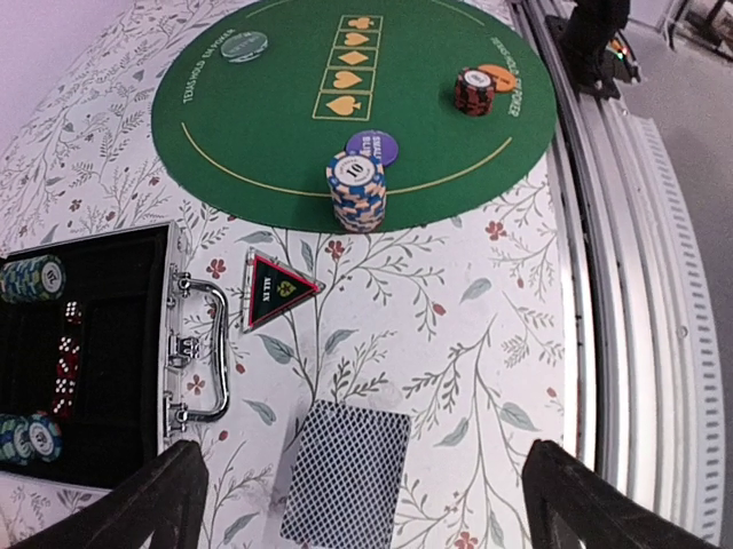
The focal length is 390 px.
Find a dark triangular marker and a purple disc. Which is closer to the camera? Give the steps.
Dark triangular marker: at (276, 286), depth ≈ 28.3 cm
Purple disc: at (372, 142), depth ≈ 34.2 cm
Compare the depths: 28.3 < 34.2
Closer: dark triangular marker
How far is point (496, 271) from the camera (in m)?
0.291
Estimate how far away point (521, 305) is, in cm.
27.8
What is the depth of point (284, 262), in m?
0.297
